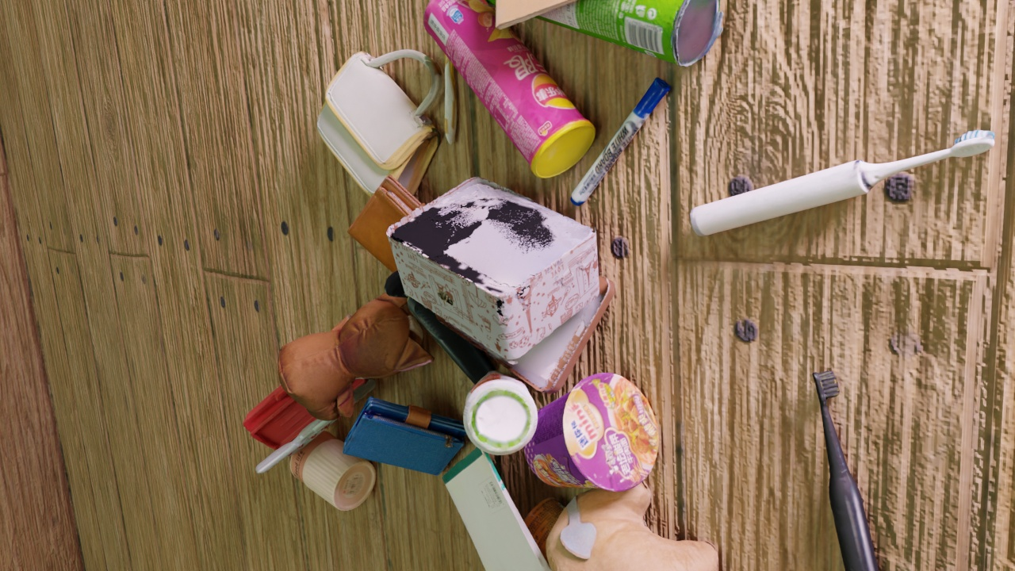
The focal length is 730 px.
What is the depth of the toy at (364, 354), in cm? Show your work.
Endpoints: (282, 387), (410, 321)
Physical span ≈ 18.3 cm
Span in the image = sqrt((410 - 282)^2 + (387 - 321)^2) = 144 px
Distance from the camera = focal length * physical span / span in the image = 730 * 18.3 / 144 = 92.8 cm
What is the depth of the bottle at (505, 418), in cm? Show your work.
Endpoints: (497, 372), (497, 455)
Physical span ≈ 8.5 cm
Span in the image = 455 - 372 = 83 px
Distance from the camera = focal length * physical span / span in the image = 730 * 8.5 / 83 = 74.8 cm
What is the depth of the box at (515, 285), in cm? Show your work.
Endpoints: (394, 223), (578, 359)
Physical span ≈ 23.0 cm
Span in the image = sqrt((578 - 394)^2 + (359 - 223)^2) = 229 px
Distance from the camera = focal length * physical span / span in the image = 730 * 23.0 / 229 = 73.3 cm
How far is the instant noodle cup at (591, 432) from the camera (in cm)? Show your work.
Endpoints: (524, 447), (659, 447)
Physical span ≈ 13.2 cm
Span in the image = 659 - 524 = 135 px
Distance from the camera = focal length * physical span / span in the image = 730 * 13.2 / 135 = 71.4 cm
